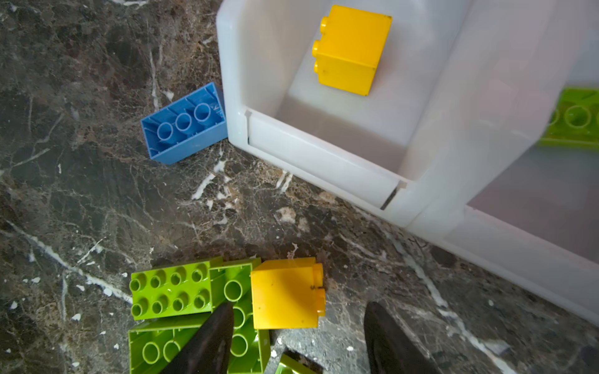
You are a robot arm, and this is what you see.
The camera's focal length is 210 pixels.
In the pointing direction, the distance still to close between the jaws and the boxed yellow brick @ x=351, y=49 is 9 centimetres.
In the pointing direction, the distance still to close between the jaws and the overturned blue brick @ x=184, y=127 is 11 centimetres.
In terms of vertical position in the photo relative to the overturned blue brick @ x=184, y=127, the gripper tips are further down.
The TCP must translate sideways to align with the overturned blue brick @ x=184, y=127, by 8 centimetres left.
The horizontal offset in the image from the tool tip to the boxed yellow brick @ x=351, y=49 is 4 centimetres right.
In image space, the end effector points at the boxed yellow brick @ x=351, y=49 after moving up.
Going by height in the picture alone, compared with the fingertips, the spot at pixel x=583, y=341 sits lower.
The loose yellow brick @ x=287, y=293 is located 3 centimetres from the end effector's fingertips.
